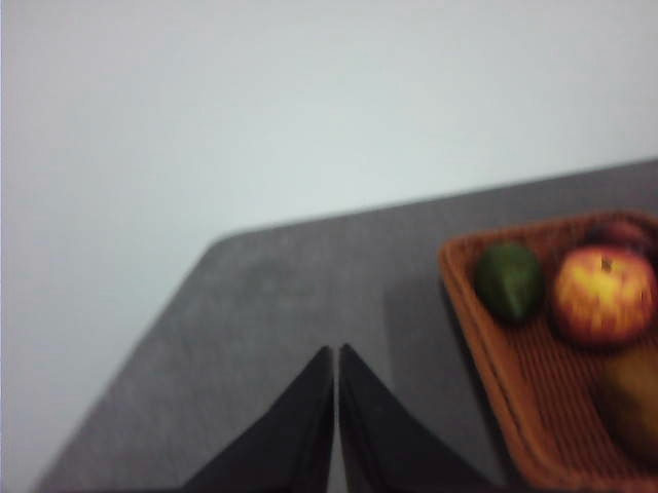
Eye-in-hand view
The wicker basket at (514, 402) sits 26.2cm from the camera.
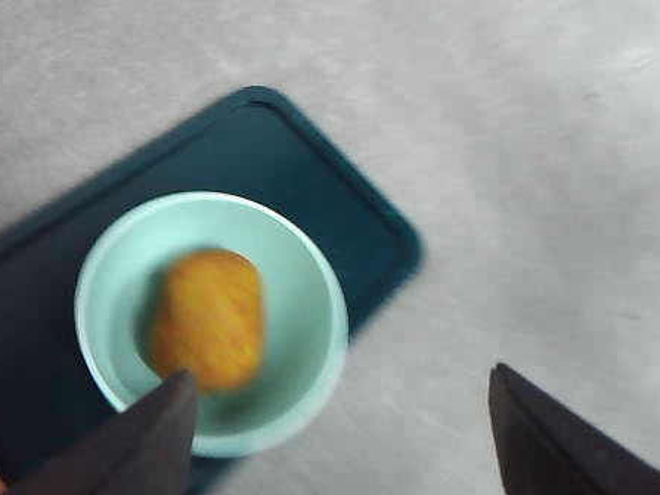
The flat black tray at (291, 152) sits 43.4cm from the camera.
